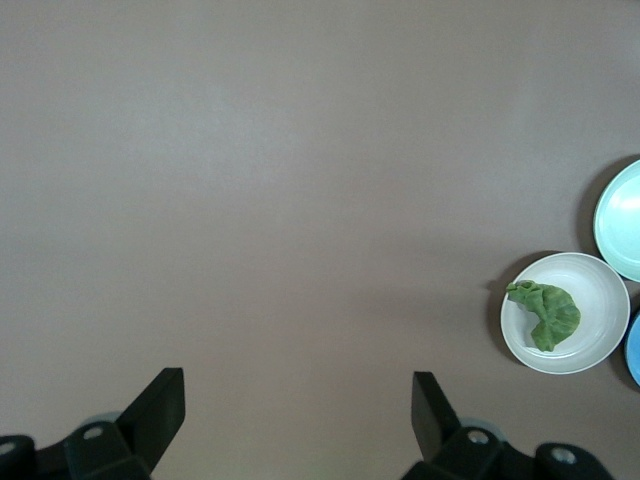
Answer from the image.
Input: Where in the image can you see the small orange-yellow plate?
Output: Not found.
Input: What's the as-the-crow-flies distance from the pale green plate at [622, 221] to the spot at [570, 46]? Give it in cm. A rough figure will do.
Output: 28 cm.
Input: How far off is the beige plate from whoever took this picture? Give it in cm. A rough figure will do.
Output: 61 cm.
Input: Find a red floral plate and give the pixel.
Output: No red floral plate in this image.
